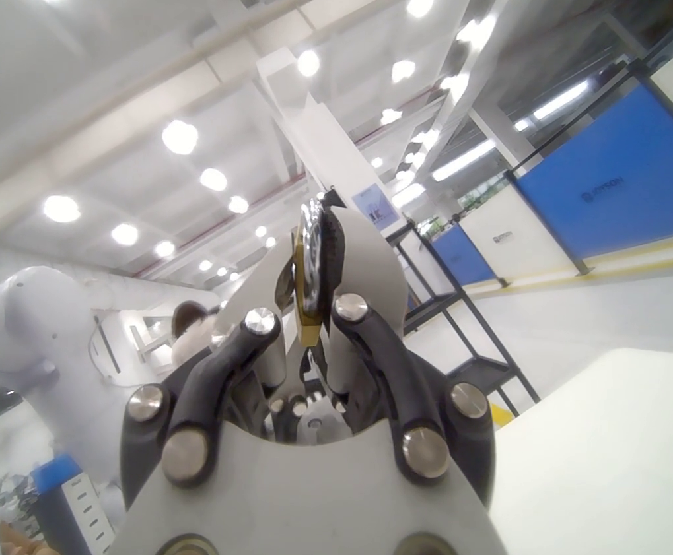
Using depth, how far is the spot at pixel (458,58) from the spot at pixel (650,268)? 176.0 inches
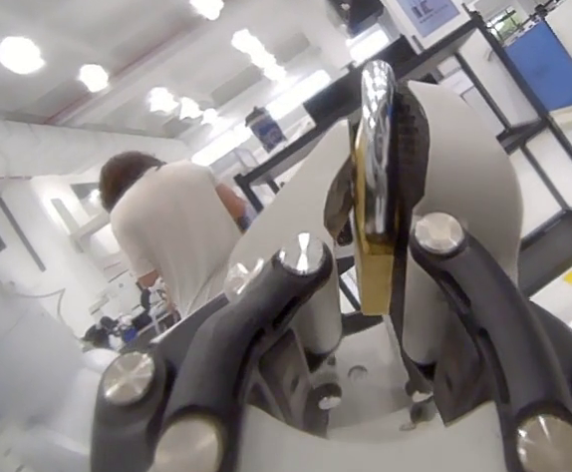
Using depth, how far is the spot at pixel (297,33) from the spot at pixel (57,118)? 125.8 inches
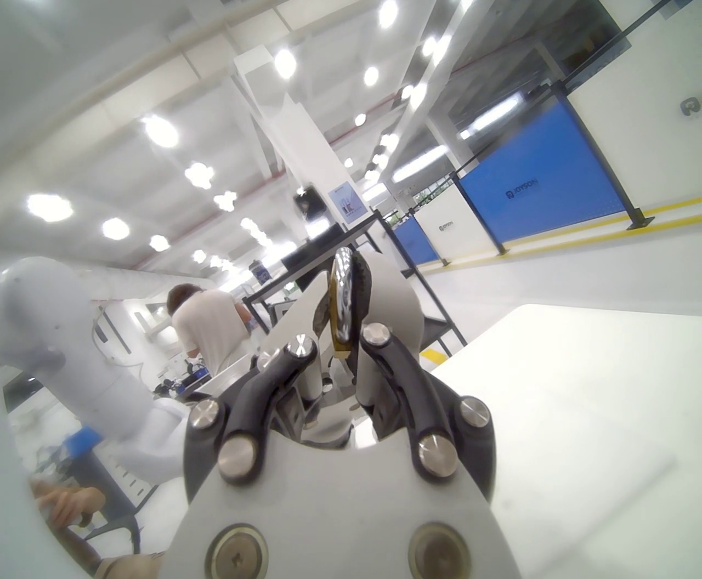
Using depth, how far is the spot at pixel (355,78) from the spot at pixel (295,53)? 50.6 inches
